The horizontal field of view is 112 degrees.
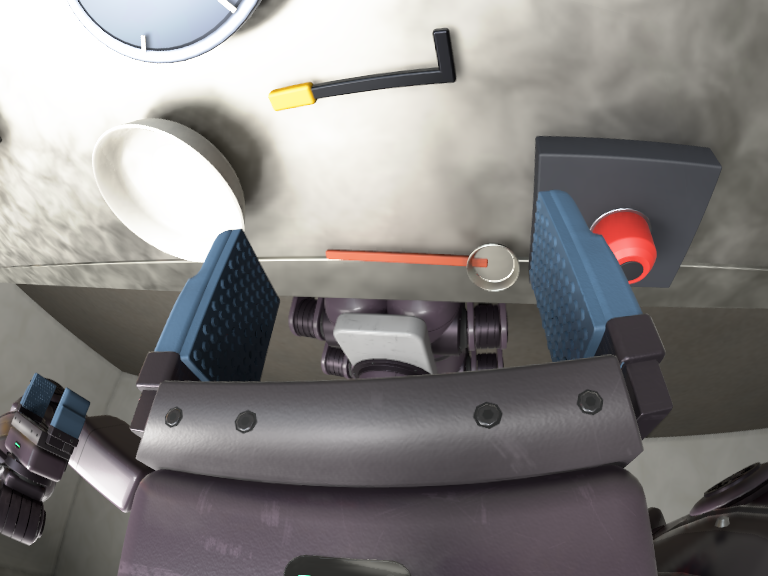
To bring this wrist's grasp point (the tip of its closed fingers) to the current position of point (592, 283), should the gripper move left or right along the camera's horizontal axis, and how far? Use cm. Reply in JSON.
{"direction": "right", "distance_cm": 4.5}

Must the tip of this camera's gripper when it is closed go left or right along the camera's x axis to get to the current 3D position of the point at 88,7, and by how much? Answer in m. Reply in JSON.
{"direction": "left", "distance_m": 0.216}

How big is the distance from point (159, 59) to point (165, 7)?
41 mm

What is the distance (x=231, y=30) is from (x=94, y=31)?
0.407 feet

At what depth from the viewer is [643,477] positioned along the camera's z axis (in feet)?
8.338

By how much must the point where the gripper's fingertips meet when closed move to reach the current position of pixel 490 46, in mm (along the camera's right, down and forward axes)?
(62, -135, 71)

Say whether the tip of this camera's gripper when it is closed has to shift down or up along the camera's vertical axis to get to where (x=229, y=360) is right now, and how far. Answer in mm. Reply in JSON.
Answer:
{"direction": "down", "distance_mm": 34}

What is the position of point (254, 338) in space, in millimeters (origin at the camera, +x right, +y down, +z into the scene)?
(-43, 17, 125)

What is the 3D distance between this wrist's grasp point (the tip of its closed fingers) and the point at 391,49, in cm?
16.3

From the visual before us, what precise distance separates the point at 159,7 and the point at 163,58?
3.9 cm

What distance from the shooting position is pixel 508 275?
1.141 feet

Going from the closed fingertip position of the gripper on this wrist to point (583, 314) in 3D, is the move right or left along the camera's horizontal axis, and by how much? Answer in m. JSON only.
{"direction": "right", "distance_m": 0.042}

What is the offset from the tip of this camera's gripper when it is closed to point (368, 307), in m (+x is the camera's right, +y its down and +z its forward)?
(-0.034, 0.052, 0.666)

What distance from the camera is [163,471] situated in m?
0.063

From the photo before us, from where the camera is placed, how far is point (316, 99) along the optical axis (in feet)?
0.823

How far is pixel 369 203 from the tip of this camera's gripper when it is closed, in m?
0.211

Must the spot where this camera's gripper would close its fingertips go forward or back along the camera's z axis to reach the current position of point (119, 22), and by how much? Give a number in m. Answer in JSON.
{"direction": "forward", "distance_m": 0.056}

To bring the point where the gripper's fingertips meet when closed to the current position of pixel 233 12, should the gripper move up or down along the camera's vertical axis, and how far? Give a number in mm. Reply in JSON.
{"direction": "up", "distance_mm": 152}

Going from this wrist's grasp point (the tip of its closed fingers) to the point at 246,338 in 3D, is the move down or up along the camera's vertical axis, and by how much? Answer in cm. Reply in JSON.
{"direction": "down", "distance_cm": 2.9}

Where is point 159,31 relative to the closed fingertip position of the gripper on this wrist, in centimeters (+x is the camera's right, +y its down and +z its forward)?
(-15.4, -16.1, 6.4)
